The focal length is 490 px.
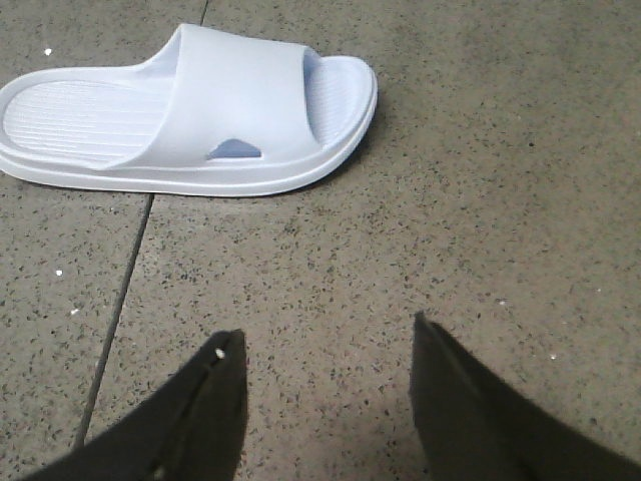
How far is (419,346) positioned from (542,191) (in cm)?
23.0

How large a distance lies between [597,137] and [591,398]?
0.174 metres

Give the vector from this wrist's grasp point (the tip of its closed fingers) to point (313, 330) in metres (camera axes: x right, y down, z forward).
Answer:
(-0.005, 0.020, 0.134)

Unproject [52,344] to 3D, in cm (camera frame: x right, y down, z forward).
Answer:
(-13.2, 5.7, 24.7)

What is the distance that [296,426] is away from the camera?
225 millimetres

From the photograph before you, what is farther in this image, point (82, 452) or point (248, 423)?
point (248, 423)

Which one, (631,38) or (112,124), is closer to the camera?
(112,124)

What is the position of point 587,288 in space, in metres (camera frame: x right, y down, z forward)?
(0.143, 0.031, 0.263)

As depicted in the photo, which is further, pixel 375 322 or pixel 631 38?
pixel 631 38

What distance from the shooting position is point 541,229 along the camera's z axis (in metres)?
0.284

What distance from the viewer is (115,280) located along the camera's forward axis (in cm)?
26.7

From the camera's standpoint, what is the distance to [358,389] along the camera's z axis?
0.234 meters

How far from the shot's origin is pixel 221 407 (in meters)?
0.093

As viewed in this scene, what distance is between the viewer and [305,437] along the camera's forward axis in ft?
0.729

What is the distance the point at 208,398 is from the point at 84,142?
25.2 centimetres

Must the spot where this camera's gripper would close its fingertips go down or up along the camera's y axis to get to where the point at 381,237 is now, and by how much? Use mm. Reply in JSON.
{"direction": "up", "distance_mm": 27}

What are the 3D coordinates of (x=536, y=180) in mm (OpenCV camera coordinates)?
(134, -29, 304)

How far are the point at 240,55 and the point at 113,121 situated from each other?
8.8 cm

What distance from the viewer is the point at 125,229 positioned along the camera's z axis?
0.286 m

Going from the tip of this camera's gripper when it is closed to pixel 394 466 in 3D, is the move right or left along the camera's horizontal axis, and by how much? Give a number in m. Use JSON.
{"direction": "right", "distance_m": 0.030}

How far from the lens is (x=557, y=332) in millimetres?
249

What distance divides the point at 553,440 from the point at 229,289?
0.211 meters

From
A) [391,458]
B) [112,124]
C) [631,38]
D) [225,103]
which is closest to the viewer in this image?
[391,458]

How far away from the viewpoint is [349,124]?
0.295m

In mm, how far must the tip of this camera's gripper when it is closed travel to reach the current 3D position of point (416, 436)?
129

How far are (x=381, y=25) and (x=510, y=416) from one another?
1.213 feet

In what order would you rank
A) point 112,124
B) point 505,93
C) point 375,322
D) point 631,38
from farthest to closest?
point 631,38
point 505,93
point 112,124
point 375,322
